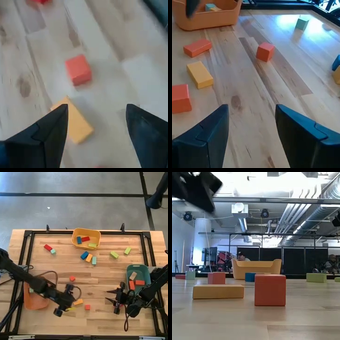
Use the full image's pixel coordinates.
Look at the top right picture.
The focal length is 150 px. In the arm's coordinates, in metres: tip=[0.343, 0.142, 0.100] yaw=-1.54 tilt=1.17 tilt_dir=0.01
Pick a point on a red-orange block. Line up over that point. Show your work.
Red-orange block: pixel (198, 48)
Where the gripper would land: (242, 165)
Gap right in the image ≈ -0.099 m
Gap up in the image ≈ 0.234 m
Image right, in the arm's axes = (cos(yaw), sin(yaw)) = (cos(-1.54), sin(-1.54)) = (0.031, -1.000)
Image up, in the arm's axes = (-sin(yaw), cos(yaw)) = (1.000, 0.031)
Move = gap right · image right + gap up · image up = -0.099 · (0.031, -1.000) + 0.234 · (1.000, 0.031) = (0.231, 0.106) m
New position = tip + move = (0.343, 0.142) + (0.231, 0.106) = (0.574, 0.248) m
Distance to move = √(0.231² + 0.106²) = 0.254 m
Lined up already (within 0.02 m)? 0.254 ≥ 0.02, so no
